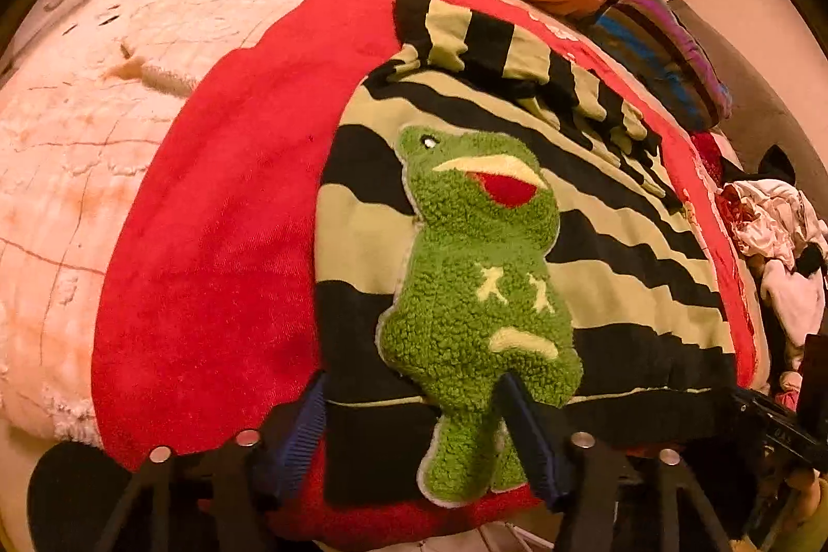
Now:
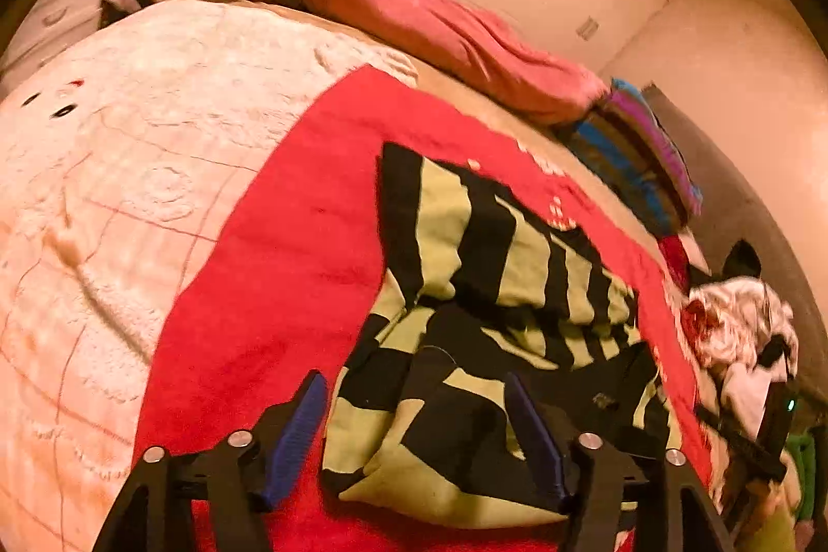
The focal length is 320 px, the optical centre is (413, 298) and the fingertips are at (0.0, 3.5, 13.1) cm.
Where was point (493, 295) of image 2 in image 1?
[499, 68]
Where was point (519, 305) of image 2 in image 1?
[524, 79]
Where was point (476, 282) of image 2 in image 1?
[482, 60]
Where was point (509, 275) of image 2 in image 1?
[513, 59]
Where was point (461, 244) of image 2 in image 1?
[467, 36]
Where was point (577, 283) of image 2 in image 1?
[586, 88]
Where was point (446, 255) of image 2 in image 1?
[454, 41]
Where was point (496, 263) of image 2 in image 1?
[499, 51]
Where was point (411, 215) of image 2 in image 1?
[421, 17]
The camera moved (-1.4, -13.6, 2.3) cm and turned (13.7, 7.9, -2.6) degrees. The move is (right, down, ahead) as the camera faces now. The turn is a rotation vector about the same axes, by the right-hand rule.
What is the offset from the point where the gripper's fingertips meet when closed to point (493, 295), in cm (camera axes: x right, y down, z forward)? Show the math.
In image 1: (499, 68)
Lens distortion: too large to triangulate
Depth by eye ≈ 24.6 cm
Right of the camera ≈ 6.3 cm
Down from the camera ≈ -0.3 cm
Offset = (right, down, depth) - fingertips = (6.3, -0.3, 24.6) - (0.0, 3.5, 13.1) = (6.3, -3.8, 11.5) cm
Between the fingers? no
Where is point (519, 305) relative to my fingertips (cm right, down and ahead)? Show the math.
In image 1: (524, 79)
Lens distortion: too large to triangulate
Depth by eye ≈ 25.2 cm
Right of the camera ≈ 8.7 cm
Down from the camera ≈ 0.6 cm
Offset = (right, down, depth) - fingertips = (8.7, 0.6, 25.2) - (0.0, 3.5, 13.1) = (8.7, -2.9, 12.1) cm
Between the fingers? no
